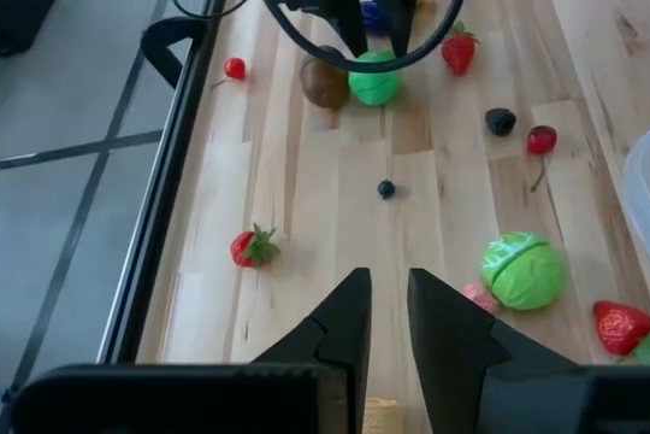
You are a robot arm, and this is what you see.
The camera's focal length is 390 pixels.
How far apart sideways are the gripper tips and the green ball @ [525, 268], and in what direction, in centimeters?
Looks like 9.4 cm right.

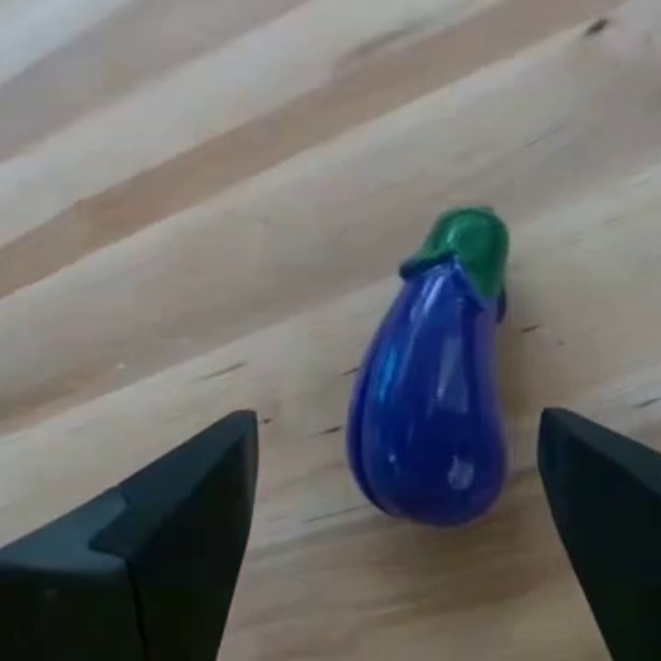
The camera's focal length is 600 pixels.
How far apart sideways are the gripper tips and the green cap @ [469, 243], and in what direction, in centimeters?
Looks like 1.7 cm right.

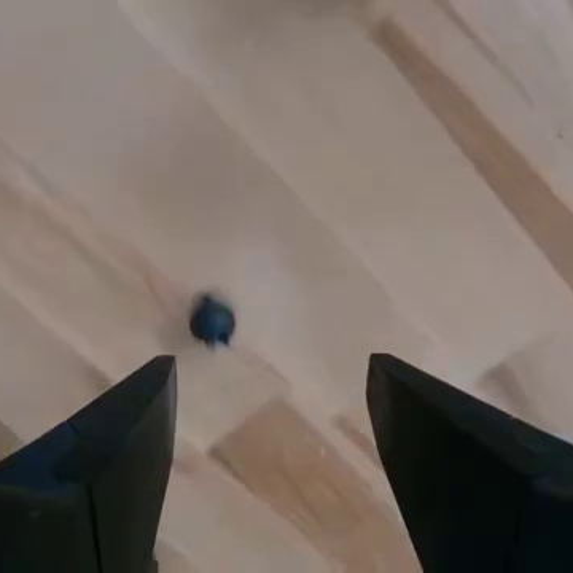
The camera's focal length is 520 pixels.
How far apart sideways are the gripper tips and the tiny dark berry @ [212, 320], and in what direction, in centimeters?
Looks like 1.6 cm left.

